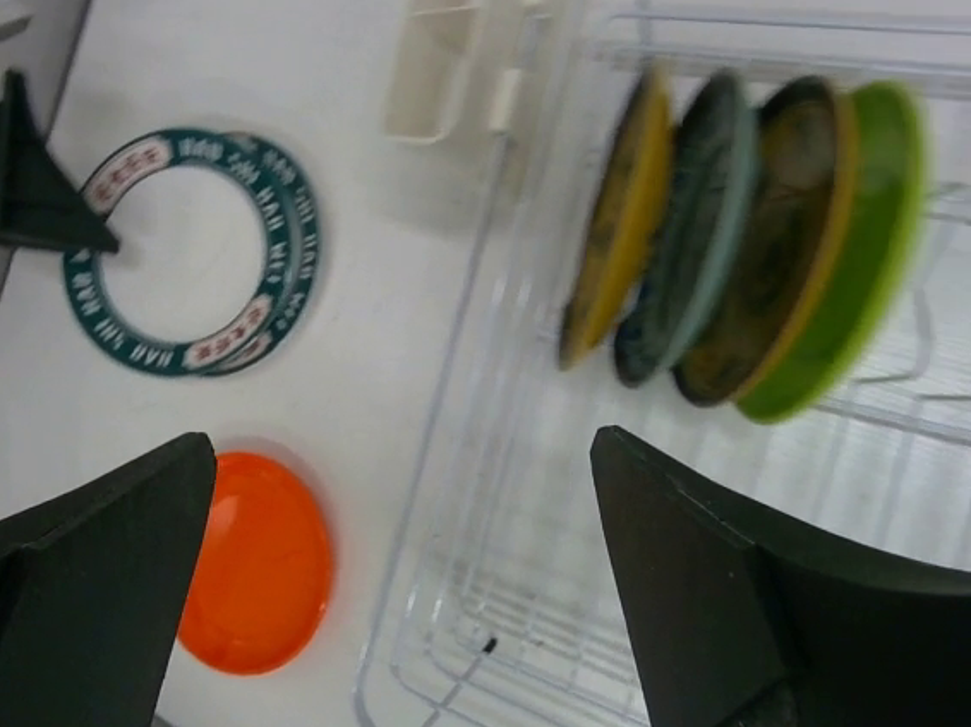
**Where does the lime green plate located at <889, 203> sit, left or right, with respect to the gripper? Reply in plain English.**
That's right.

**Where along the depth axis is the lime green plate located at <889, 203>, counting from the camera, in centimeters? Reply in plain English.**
The camera is 22.3 cm from the lime green plate located at <889, 203>.

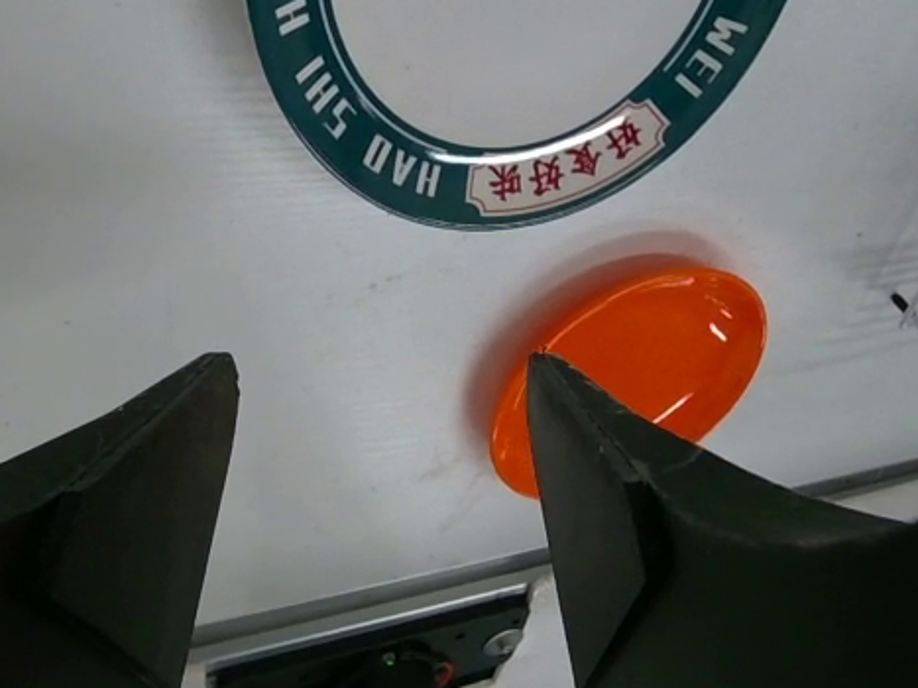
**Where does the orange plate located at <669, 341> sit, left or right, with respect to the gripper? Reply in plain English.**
That's right.

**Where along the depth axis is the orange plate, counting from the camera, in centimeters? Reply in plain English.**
The camera is 37.2 cm from the orange plate.

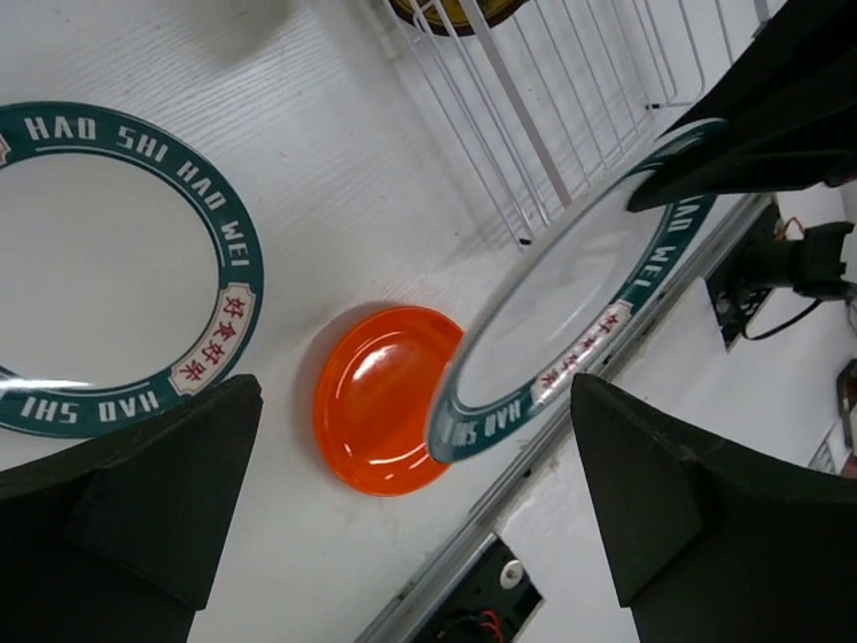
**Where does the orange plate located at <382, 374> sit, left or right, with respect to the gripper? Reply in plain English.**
That's left.

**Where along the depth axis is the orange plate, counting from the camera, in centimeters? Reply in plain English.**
The camera is 40.7 cm from the orange plate.

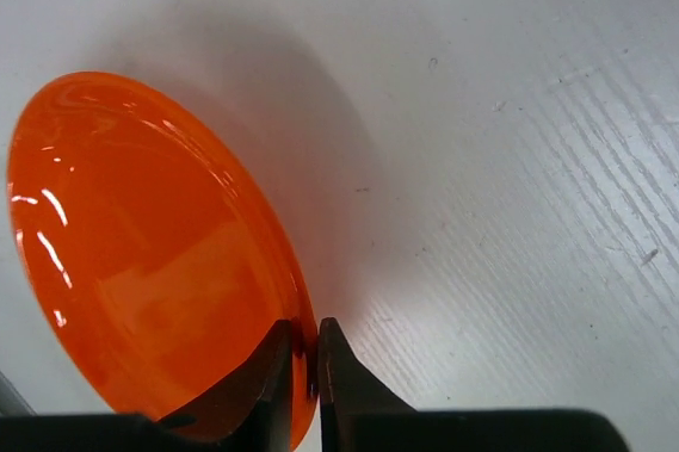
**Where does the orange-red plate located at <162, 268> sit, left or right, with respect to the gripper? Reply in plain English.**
That's left.

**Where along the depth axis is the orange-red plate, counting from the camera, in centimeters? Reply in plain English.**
The camera is 18.3 cm from the orange-red plate.

